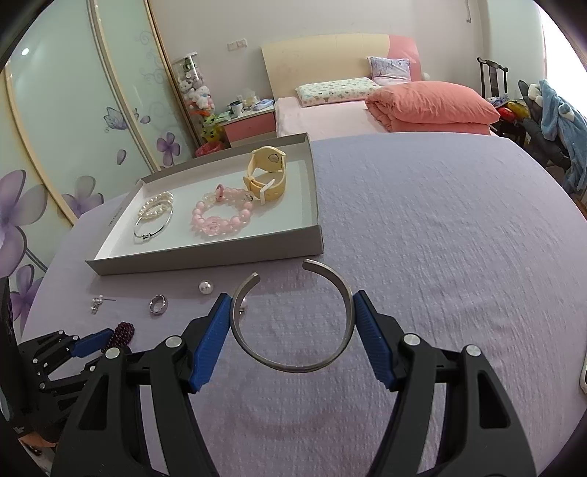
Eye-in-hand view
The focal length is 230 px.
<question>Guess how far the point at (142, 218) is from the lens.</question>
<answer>Around 310 millimetres.</answer>
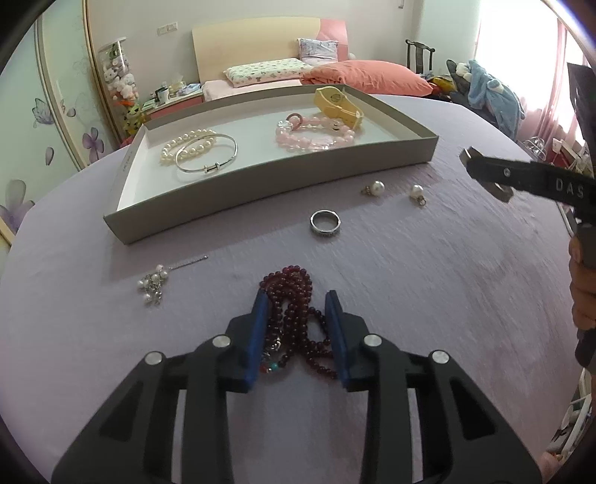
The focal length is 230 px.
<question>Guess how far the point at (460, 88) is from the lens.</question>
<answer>Around 1278 millimetres.</answer>
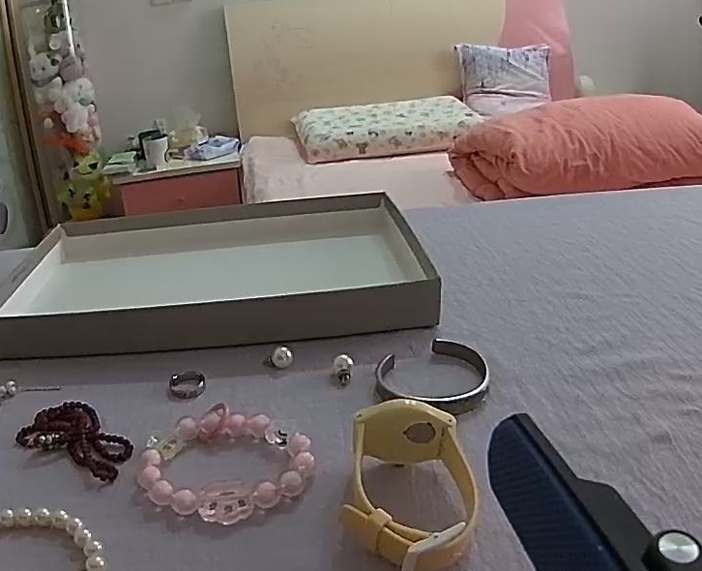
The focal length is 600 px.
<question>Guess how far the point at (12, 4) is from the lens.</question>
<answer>Around 1939 millimetres.</answer>
